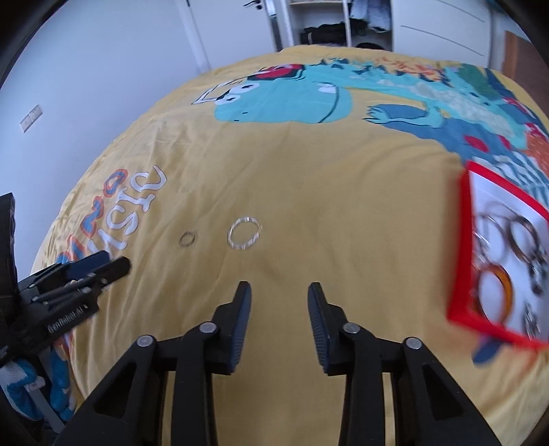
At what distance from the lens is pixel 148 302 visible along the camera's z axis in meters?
0.201

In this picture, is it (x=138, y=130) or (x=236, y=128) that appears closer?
(x=236, y=128)

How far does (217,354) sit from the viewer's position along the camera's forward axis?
63 mm

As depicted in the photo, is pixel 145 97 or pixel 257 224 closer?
pixel 257 224

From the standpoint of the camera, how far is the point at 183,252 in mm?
234

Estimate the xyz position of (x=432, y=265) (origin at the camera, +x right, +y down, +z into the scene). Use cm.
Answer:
(15.4, 3.1, 17.0)

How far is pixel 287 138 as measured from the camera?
1.010 ft

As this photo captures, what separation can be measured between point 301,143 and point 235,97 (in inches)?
12.50

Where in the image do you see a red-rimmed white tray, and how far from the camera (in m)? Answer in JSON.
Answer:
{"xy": [461, 247], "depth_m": 0.167}

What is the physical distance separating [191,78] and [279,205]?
231.9 cm

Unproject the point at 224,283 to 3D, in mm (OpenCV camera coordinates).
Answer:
(-56, 50, 206)

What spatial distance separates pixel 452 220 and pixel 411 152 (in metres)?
0.120

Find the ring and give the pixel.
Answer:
(188, 239)

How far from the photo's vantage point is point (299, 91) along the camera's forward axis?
41.9 centimetres

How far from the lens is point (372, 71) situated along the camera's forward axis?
1.530ft

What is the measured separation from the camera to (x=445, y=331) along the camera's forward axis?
134 mm

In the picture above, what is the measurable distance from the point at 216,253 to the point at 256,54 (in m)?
2.021

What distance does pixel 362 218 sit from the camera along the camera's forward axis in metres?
0.214

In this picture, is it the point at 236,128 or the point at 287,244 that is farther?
the point at 236,128
